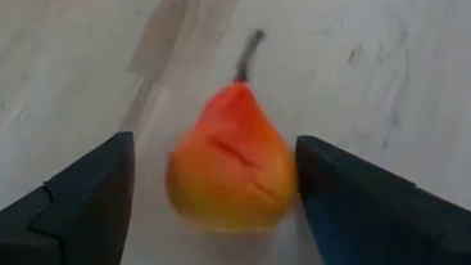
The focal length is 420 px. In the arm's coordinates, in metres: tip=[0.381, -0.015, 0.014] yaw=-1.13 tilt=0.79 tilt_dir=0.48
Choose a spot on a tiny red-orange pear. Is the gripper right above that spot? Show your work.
Tiny red-orange pear: at (230, 170)
Spot straight below the gripper: (216, 151)
Offset right in the image ≈ 0.003 m
Offset up in the image ≈ -0.008 m
Image right, in the arm's axes = (cos(yaw), sin(yaw)) = (cos(-1.13), sin(-1.13)) = (0.427, -0.904)
Image up, in the arm's axes = (-sin(yaw), cos(yaw)) = (0.904, 0.427)
Move = offset right × image right + offset up × image up = 0.003 × (0.427, -0.904) + (-0.008) × (0.904, 0.427) = (-0.006, -0.006) m
Target = tip + move = (0.381, -0.015) + (-0.006, -0.006) = (0.375, -0.021) m
Length of the move = √((-0.006)² + (-0.006)²) = 0.008 m
Lined up (within 0.02 m)? 0.008 < 0.02, so yes
